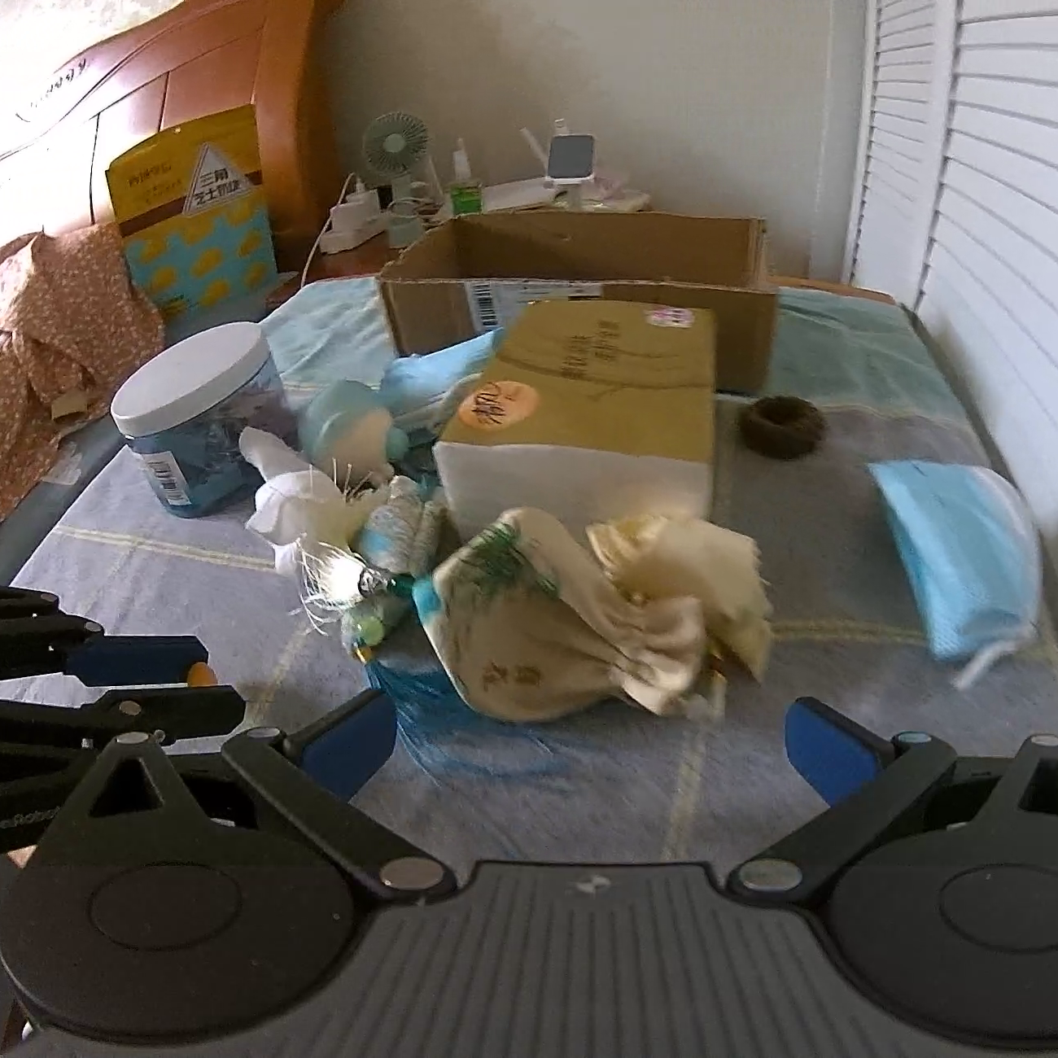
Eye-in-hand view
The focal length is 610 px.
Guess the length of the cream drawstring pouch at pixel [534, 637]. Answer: around 8.1 cm
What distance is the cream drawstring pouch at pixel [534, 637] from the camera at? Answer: Depth: 18.2 cm.
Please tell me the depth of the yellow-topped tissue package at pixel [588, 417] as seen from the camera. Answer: It's 20.8 cm away.
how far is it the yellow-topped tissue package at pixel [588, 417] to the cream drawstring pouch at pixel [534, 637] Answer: Looks like 7.9 cm.
